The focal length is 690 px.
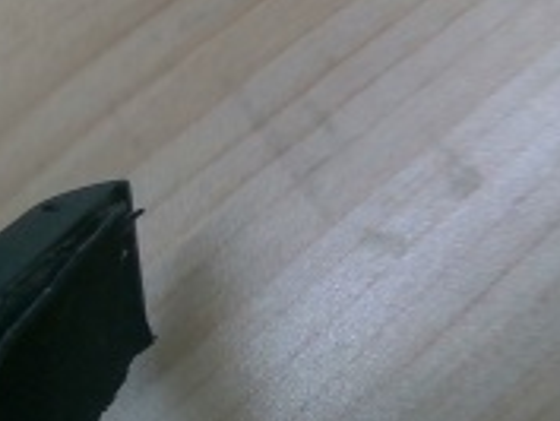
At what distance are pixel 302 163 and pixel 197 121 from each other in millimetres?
21

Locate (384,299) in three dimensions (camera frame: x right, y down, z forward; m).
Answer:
(0.017, 0.014, 0.107)

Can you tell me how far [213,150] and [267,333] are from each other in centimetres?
3.3

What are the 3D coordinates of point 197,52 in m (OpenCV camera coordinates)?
(-0.015, -0.029, 0.127)

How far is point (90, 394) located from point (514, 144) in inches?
2.84

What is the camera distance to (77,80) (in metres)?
0.132

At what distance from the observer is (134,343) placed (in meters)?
0.092

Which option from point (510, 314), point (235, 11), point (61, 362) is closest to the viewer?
point (61, 362)

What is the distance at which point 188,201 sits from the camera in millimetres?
120

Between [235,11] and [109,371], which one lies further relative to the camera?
[235,11]

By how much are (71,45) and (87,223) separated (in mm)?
64

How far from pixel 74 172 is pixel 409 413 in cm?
7.1

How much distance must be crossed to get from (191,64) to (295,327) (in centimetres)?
5.2

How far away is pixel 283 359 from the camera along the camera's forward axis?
4.28 inches

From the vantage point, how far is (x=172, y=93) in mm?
126

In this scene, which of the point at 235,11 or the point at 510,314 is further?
the point at 235,11

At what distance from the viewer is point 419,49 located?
0.117 m

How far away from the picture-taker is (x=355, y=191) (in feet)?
0.371

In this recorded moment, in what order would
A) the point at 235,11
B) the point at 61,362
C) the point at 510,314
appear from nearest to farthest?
the point at 61,362 → the point at 510,314 → the point at 235,11

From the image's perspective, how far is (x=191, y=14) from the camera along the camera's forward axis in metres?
0.130

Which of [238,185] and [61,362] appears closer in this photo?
[61,362]

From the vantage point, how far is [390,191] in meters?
0.112

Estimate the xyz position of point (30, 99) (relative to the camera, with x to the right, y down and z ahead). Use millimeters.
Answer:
(-45, -21, 133)
